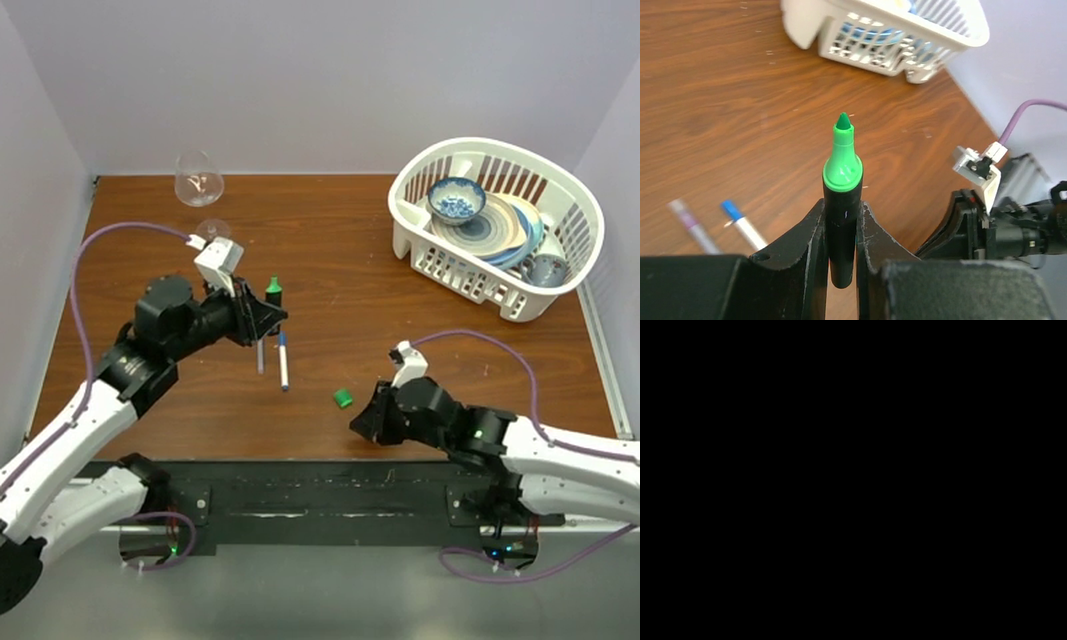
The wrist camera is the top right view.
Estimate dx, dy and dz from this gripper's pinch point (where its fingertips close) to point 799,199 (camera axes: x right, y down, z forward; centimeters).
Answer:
(-7.7, 3.0, 23.5)

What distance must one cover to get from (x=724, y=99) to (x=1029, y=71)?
67.5 centimetres

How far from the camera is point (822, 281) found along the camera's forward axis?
9.7cm

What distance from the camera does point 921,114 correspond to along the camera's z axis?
582mm

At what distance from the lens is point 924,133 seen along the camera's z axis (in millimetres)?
561

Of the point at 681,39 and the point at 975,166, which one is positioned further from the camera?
the point at 681,39

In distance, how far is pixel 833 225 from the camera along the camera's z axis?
0.114 meters

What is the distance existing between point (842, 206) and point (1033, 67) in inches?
27.94

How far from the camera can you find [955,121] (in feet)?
2.063

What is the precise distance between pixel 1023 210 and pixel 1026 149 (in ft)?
1.636

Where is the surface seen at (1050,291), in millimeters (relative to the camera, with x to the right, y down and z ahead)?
(399, 268, 533)

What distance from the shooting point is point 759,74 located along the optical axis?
432 mm

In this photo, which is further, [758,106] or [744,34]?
[744,34]

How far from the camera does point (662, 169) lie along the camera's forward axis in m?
0.319

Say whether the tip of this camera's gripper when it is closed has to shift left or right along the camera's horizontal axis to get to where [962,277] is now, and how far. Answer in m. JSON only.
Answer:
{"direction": "right", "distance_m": 0.021}

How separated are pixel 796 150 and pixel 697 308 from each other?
39.1 centimetres

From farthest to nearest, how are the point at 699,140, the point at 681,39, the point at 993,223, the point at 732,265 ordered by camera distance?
the point at 681,39 > the point at 699,140 > the point at 993,223 > the point at 732,265

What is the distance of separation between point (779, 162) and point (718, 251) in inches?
5.59

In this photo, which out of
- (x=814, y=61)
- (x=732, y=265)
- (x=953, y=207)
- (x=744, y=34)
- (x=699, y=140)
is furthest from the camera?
(x=814, y=61)

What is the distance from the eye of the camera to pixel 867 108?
51.4 cm

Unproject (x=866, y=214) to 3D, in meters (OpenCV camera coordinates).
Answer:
(0.004, 0.023, 0.115)

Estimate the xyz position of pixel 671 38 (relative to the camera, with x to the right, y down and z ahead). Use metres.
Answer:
(-0.281, -0.187, 0.388)

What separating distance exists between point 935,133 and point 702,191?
0.459m

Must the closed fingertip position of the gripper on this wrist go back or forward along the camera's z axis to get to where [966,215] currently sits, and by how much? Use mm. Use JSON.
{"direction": "forward", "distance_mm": 138}

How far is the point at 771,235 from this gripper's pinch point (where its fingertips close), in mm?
237

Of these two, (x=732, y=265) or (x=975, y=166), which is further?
(x=975, y=166)

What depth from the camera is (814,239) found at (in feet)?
0.289
